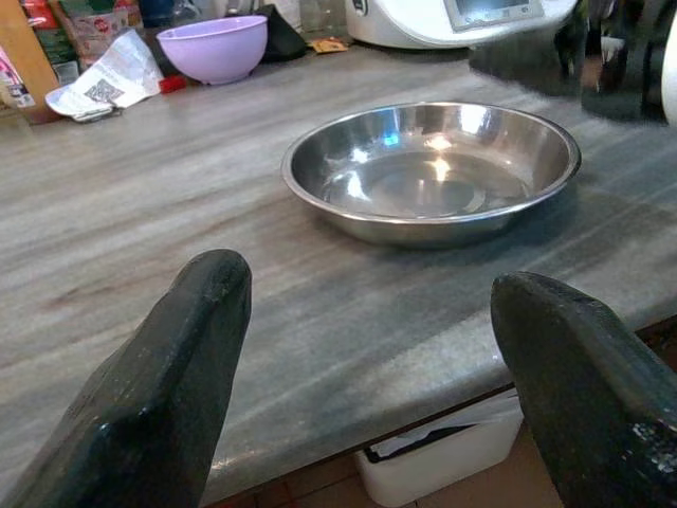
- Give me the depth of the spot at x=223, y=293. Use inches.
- 3 inches or so.
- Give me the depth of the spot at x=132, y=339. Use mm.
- Depth: 67 millimetres.
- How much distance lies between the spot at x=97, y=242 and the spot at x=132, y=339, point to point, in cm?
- Best guess: 21 centimetres.
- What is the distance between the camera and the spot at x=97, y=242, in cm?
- Around 25 centimetres.
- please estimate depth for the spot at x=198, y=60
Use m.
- Roughly 0.51 metres from the viewpoint.
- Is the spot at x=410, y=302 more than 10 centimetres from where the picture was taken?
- Yes.
